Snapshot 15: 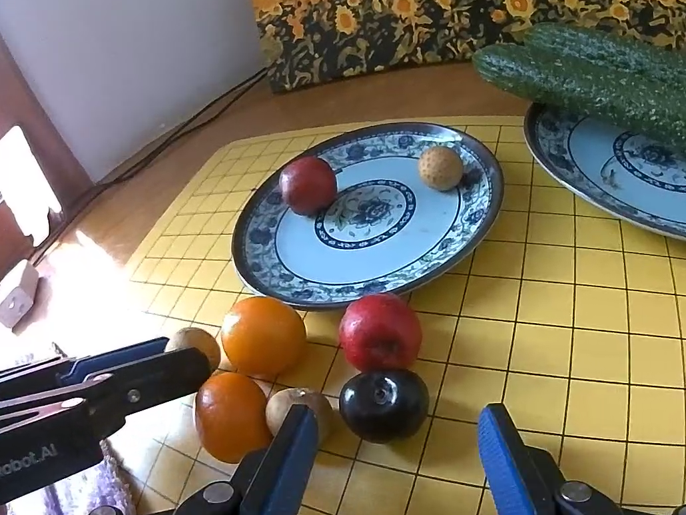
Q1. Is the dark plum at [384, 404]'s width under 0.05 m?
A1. Yes.

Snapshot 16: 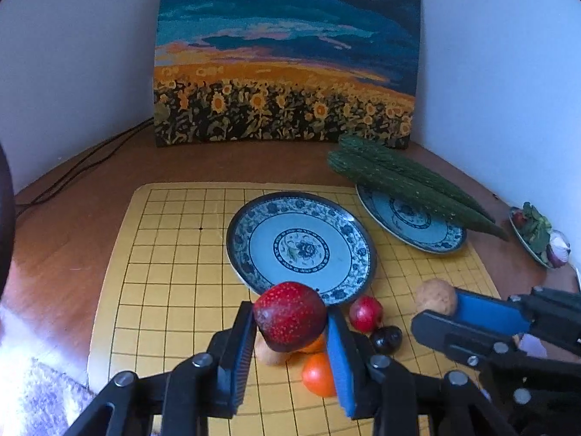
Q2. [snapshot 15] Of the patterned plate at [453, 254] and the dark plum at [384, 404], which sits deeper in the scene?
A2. The patterned plate.

